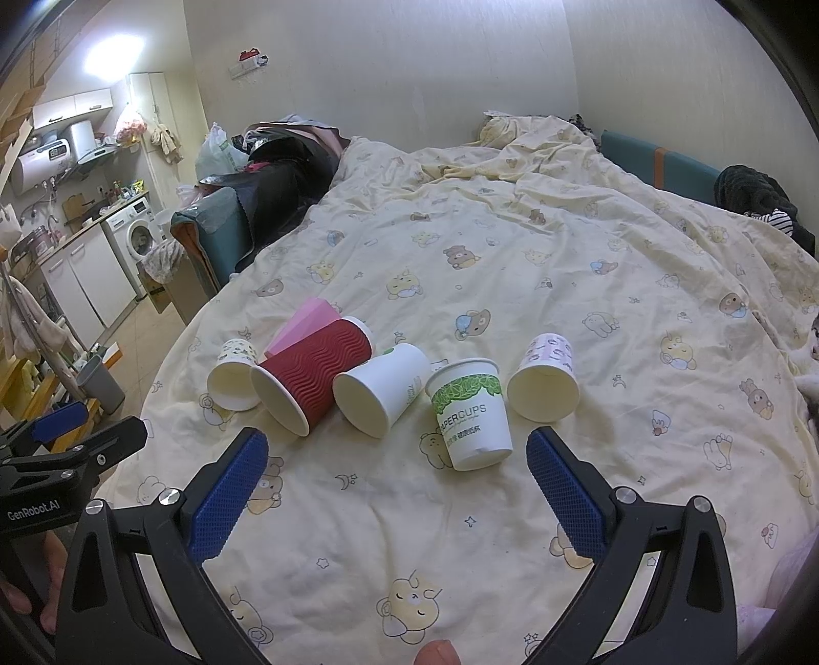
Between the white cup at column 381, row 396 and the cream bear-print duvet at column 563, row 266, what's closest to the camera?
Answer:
The white cup, I think.
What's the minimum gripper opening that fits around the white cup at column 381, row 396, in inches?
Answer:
My estimate is 2.3 inches.
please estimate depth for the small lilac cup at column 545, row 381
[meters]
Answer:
About 0.260 meters.
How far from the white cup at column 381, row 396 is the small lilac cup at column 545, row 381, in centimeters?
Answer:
It's about 14.7 centimeters.
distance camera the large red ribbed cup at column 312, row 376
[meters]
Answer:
Close to 0.292 meters.
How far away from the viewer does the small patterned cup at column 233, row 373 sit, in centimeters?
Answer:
The depth is 31.8 centimeters.
